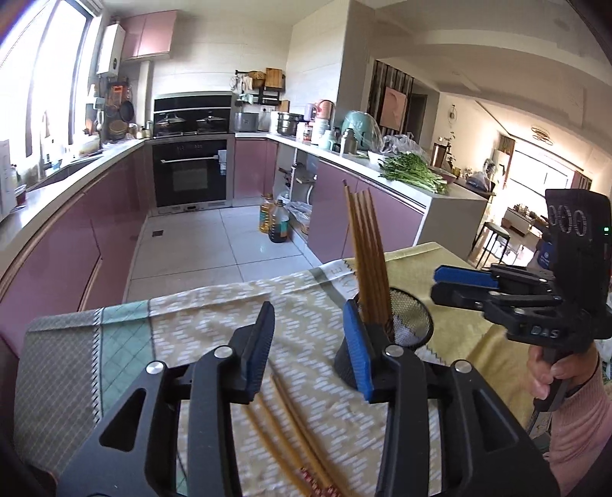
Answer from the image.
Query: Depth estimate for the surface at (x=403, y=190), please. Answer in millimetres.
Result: 831 mm
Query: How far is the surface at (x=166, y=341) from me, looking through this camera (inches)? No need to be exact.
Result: 9 in
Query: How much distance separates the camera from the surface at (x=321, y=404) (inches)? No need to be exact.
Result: 8 in
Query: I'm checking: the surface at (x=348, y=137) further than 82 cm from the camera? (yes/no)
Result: Yes
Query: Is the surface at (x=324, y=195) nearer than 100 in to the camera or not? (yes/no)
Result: Yes
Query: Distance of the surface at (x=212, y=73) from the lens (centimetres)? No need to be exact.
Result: 196 cm
